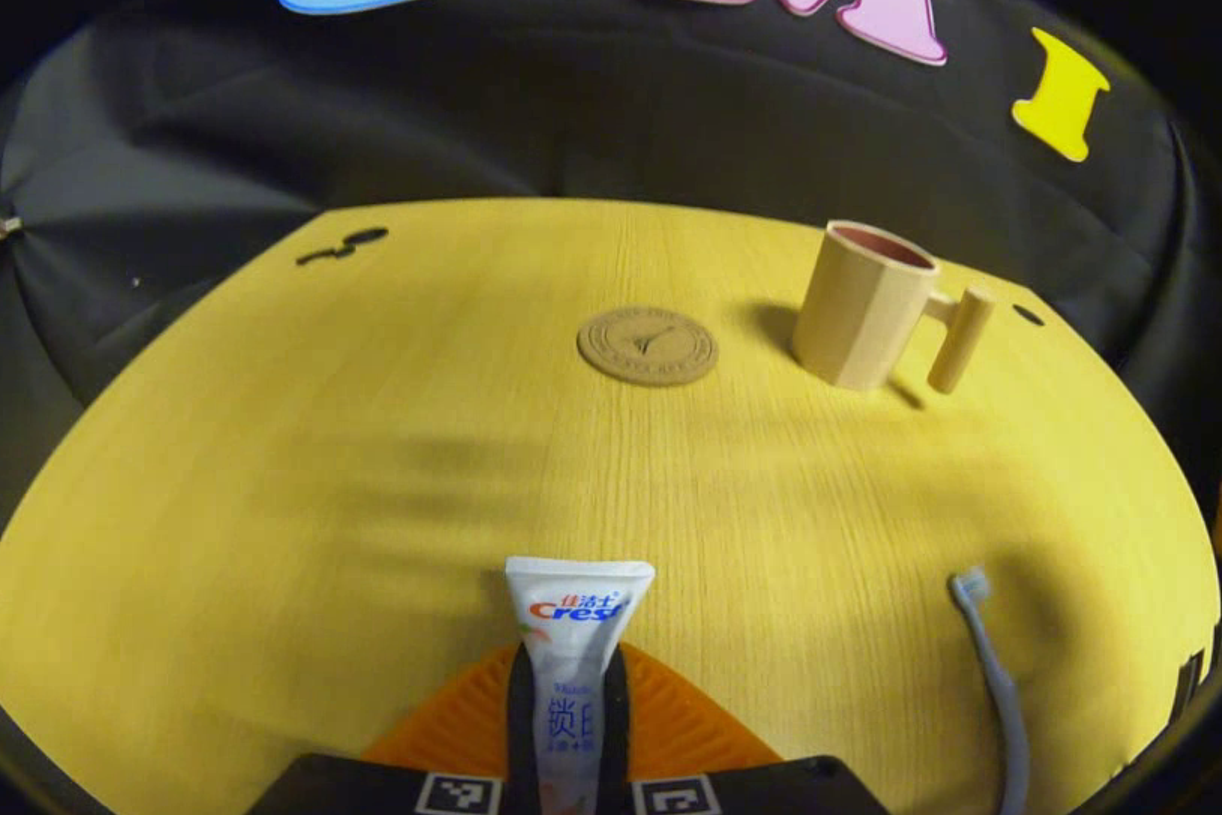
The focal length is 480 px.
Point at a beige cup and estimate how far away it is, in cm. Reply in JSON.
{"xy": [865, 303], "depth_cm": 24.4}
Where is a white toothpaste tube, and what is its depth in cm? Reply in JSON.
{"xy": [577, 602], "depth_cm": 13.4}
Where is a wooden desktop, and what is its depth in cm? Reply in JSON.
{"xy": [291, 463], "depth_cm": 23.3}
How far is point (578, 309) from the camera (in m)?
0.349
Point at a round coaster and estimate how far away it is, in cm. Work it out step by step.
Location: (646, 347)
Endpoints: (577, 339), (716, 353)
Size in pixels = √((716 − 577)² + (353 − 339)²) = 140 px
Physical size ≈ 9.4 cm
Depth = focal length × physical size ÷ size in pixels = 480 × 9.4 ÷ 140 = 32.2 cm
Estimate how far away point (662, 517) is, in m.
0.217
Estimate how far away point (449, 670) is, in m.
0.161
